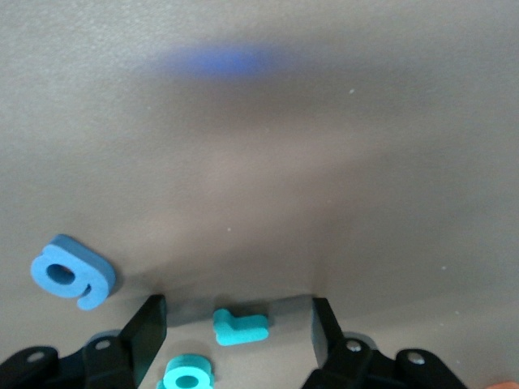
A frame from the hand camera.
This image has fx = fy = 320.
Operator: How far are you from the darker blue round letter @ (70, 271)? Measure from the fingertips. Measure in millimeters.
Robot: It measures 82 mm.
